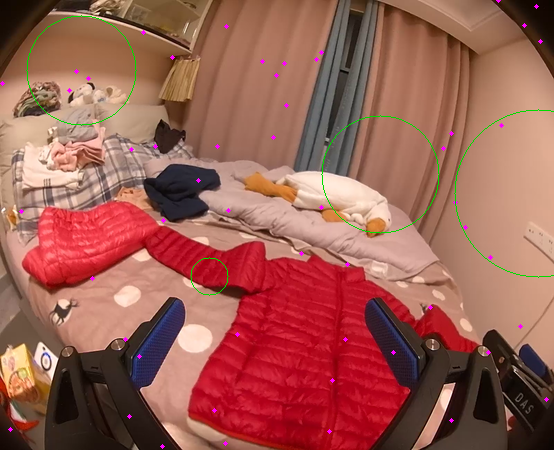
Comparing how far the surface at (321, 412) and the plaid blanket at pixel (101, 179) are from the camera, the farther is the plaid blanket at pixel (101, 179).
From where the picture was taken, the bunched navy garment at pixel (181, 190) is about 78.3 cm away.
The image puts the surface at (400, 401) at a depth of 25.7 cm.
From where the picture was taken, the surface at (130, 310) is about 34.6 cm away.
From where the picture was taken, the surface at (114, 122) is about 84.0 cm away.
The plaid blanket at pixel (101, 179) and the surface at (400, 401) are 115.8 cm apart.
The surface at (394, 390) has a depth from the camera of 28.0 cm.
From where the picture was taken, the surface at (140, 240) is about 50.7 cm away.
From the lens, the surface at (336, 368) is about 31.0 cm away.
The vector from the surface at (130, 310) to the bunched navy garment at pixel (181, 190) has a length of 55.9 cm.
